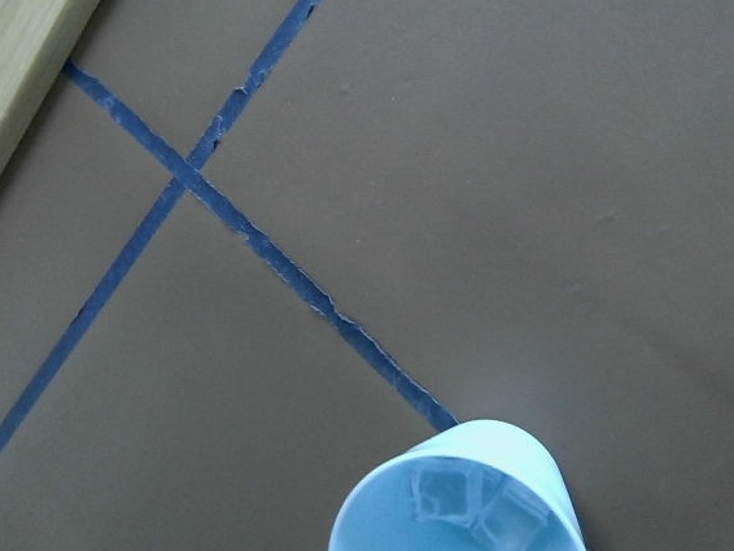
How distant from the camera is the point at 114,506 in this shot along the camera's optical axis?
1.006 feet

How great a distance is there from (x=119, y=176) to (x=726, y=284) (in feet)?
0.907

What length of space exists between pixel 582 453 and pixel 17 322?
29.1cm

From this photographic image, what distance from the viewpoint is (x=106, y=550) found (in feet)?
1.011

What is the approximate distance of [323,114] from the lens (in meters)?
0.269

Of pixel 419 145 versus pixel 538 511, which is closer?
pixel 538 511

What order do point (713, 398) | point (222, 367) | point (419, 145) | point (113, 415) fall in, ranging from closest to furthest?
point (713, 398) < point (419, 145) < point (222, 367) < point (113, 415)

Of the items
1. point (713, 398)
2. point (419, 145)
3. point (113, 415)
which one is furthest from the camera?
point (113, 415)

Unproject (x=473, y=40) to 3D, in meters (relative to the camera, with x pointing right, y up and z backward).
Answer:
(0.045, 0.098, -0.247)

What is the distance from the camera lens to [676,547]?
223mm

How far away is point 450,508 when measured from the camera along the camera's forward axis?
0.771 feet

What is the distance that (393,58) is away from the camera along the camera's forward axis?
0.258 metres

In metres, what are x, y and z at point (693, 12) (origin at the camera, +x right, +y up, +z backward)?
(0.123, 0.099, -0.221)

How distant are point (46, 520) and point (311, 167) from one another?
0.234 m

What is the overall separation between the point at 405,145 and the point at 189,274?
121 mm

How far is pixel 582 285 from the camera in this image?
0.234 metres

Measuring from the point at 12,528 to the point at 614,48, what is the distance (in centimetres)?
37.8

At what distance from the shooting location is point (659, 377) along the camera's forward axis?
0.225 meters

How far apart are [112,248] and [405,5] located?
0.606 ft

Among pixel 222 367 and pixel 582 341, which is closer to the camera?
pixel 582 341

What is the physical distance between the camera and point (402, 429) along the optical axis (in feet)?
0.845

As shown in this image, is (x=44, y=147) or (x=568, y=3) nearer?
(x=568, y=3)

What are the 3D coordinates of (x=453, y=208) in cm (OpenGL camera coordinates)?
(3.6, 2.8, -25.0)
